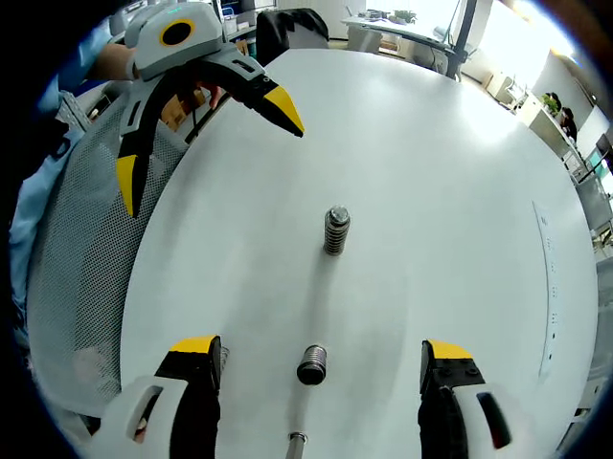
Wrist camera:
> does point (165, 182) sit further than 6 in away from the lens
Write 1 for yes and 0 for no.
1
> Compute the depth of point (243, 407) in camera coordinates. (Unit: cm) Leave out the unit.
12.3
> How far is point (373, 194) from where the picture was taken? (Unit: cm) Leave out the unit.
19.0
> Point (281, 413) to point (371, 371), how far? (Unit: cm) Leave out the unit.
8.2
